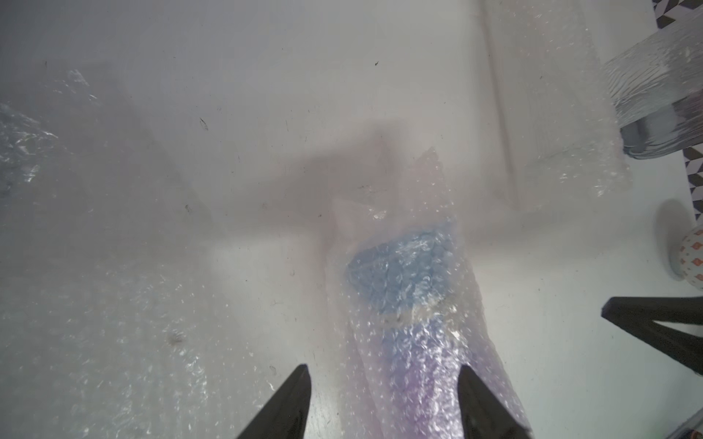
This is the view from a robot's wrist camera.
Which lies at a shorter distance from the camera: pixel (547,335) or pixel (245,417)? pixel (245,417)
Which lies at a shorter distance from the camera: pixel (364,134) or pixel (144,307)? pixel (144,307)
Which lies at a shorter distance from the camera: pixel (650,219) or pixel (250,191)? pixel (250,191)
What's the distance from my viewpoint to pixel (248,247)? 20.9 centimetres
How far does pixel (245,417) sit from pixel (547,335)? 34.8 centimetres
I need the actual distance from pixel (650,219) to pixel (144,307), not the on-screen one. 67.0 centimetres
